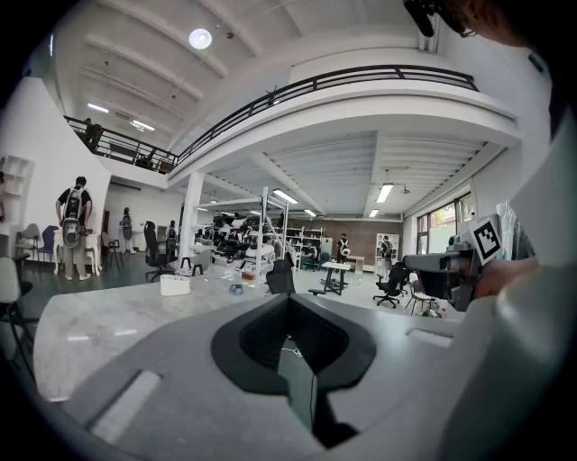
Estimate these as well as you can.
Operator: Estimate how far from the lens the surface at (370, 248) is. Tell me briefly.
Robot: 5.1 metres, roughly.
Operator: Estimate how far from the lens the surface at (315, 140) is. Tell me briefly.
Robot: 1.9 metres, roughly.
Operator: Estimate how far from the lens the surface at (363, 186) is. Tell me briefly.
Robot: 3.4 metres, roughly.
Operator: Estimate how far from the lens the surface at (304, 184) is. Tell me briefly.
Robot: 3.8 metres, roughly.
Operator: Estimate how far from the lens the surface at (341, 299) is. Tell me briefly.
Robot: 3.1 metres, roughly.
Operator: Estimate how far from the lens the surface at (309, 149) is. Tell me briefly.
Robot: 2.2 metres, roughly.
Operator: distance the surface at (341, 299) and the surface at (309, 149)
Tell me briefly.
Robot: I'd say 3.4 metres.
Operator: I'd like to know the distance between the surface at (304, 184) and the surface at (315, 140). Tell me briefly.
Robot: Somewhere around 1.8 metres.
